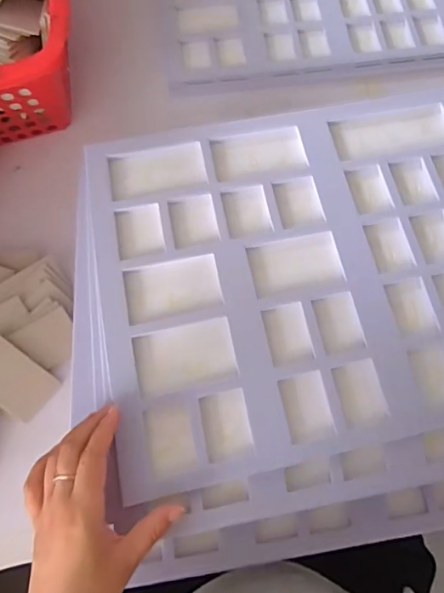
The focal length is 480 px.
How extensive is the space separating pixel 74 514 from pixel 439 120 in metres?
0.527

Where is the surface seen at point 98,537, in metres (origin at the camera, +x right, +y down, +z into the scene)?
(-0.089, 0.170, 0.381)

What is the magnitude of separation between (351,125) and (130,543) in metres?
0.453

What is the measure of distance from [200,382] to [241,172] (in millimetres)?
218

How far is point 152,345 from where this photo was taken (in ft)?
1.512

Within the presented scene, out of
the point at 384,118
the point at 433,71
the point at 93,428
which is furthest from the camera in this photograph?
the point at 433,71

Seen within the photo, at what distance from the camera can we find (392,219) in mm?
491

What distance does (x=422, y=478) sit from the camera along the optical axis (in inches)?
17.29

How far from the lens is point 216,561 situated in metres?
0.471

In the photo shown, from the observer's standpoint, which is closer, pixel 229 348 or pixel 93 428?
pixel 93 428

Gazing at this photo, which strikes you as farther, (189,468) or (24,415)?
(24,415)

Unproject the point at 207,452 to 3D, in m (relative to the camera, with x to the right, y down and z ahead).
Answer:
(-0.012, 0.131, 0.440)

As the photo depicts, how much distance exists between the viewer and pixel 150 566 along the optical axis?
1.536 ft

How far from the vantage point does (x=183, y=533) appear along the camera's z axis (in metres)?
0.468

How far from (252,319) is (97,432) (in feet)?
0.536

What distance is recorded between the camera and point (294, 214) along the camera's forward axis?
0.494 meters

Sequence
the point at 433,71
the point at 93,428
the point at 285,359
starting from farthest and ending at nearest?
the point at 433,71 → the point at 285,359 → the point at 93,428

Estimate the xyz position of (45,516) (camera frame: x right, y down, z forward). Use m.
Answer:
(-0.135, 0.165, 0.403)

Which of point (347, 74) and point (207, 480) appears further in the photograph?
point (347, 74)

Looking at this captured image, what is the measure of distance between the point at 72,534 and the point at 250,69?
575 mm

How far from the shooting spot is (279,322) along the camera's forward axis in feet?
1.526

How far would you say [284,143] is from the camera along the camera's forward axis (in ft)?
1.687

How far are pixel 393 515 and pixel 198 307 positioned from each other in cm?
26.4
